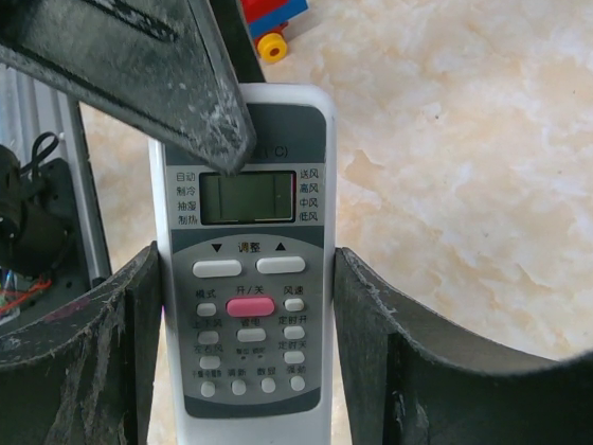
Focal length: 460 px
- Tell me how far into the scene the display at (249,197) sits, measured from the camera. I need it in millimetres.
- The camera is 128 millimetres from the display at (249,197).
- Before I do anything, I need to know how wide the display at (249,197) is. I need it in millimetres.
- Close to 14 millimetres.
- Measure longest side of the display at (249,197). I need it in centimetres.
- That's around 2.6 centimetres.
